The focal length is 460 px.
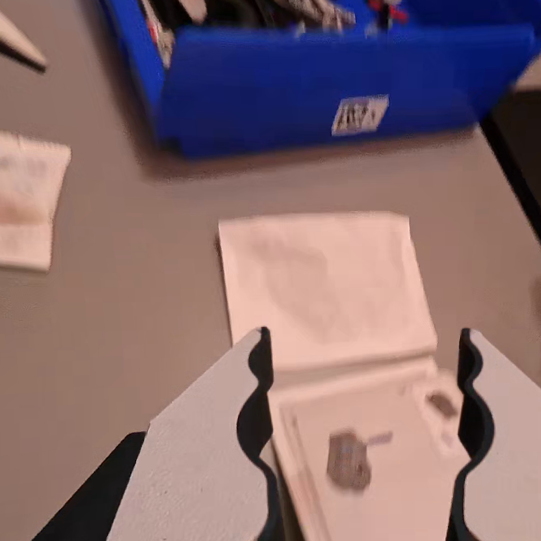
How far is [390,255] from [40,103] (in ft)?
0.820

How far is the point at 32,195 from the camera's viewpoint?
1.069ft

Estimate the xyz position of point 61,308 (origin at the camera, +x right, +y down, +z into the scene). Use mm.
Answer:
(-116, 27, 296)

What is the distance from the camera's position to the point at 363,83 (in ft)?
1.098

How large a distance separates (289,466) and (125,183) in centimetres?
21.5

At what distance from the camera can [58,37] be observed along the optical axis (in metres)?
0.398

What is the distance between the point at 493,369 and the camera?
9.8 centimetres

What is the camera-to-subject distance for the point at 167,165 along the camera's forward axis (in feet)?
1.176

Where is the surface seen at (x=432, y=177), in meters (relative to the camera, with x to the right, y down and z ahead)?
(0.142, -0.077, 0.394)

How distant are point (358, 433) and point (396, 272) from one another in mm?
121

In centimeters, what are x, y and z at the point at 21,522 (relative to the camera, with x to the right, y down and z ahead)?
(-12.2, 12.8, 23.6)

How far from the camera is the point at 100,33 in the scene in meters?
0.407

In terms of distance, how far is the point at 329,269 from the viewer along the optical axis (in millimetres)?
318

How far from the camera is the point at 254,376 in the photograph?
107mm

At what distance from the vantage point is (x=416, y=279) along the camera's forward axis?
0.325m
